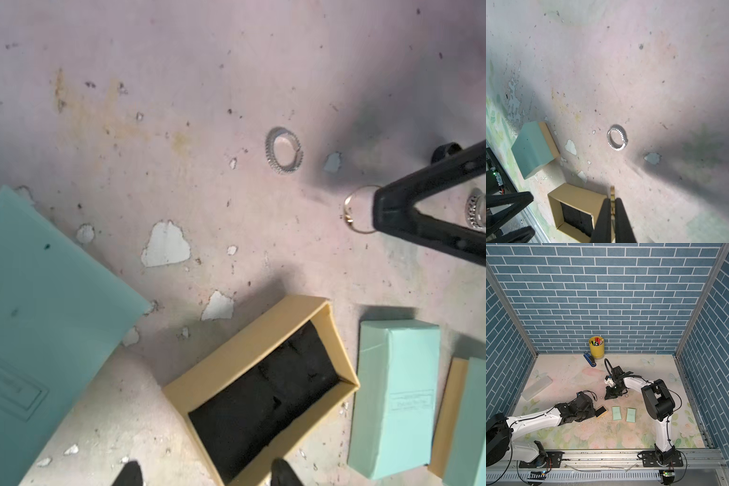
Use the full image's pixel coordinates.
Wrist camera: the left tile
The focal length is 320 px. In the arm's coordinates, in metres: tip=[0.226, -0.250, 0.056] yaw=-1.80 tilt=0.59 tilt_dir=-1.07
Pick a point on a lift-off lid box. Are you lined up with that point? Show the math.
Lift-off lid box: pixel (268, 398)
Going straight down, the gripper lands at: (160, 404)
Error right in the image: about 0.043 m
Error up in the image: about 0.000 m
Image right, in the arm's axes = (cos(yaw), sin(yaw)) = (cos(-1.80), sin(-1.80)) = (-0.227, -0.974)
Image up, in the arm's axes = (-sin(yaw), cos(yaw)) = (0.974, -0.227)
Move = error right * image right + error up * image up = 0.043 * (-0.227, -0.974) + 0.000 * (0.974, -0.227) = (-0.010, -0.042) m
New position = tip + move = (0.226, -0.250) + (-0.010, -0.042) = (0.216, -0.292) m
Distance to move = sqrt((-0.010)^2 + (-0.042)^2) = 0.043 m
Lined up (within 0.02 m)? 0.043 >= 0.02, so no
